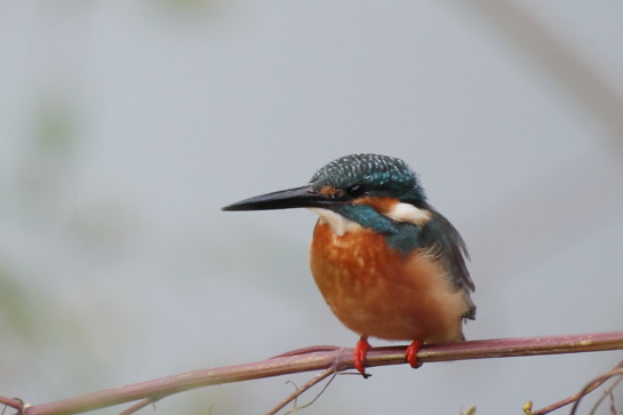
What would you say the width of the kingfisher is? Around 5.2 centimeters, I'd say.
